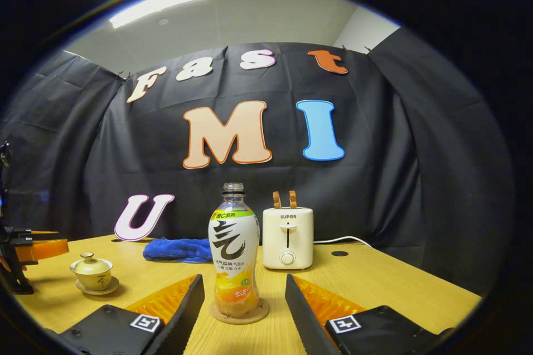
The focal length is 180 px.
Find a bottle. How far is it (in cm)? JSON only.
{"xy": [233, 229], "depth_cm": 19.9}
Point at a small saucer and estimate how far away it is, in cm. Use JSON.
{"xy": [114, 284], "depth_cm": 22.5}
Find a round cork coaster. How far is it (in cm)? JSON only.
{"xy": [257, 315], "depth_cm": 21.5}
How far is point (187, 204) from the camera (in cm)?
73.4
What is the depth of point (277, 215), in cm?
41.7
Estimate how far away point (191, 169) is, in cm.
72.7
